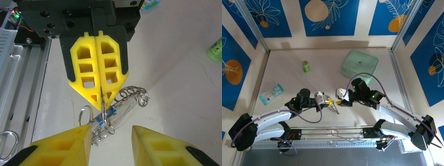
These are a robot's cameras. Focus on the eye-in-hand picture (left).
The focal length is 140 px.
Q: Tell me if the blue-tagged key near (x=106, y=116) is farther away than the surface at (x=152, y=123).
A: No.
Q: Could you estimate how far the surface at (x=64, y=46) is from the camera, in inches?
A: 4.0 inches.
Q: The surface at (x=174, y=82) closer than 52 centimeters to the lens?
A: Yes.
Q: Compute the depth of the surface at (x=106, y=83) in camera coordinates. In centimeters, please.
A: 11.3 centimeters.
